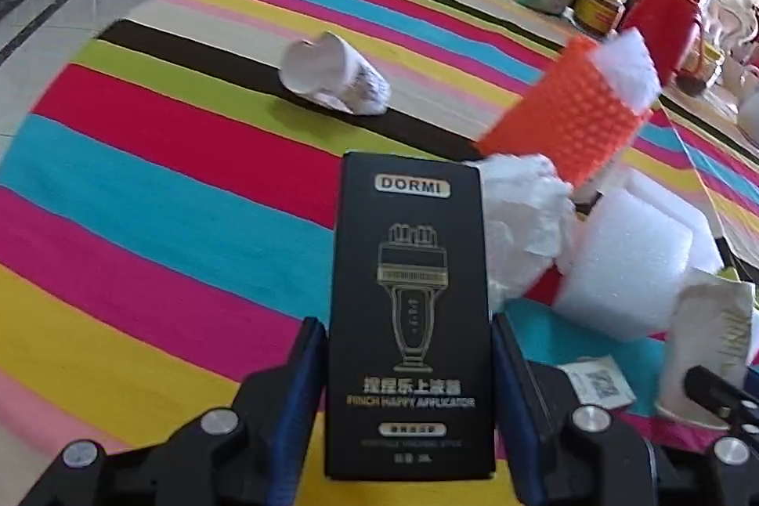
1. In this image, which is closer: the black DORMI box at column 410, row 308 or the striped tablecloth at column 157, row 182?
The black DORMI box.
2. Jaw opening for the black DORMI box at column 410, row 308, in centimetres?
3.9 cm.
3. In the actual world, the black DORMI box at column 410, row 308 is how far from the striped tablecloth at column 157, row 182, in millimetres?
200 mm.
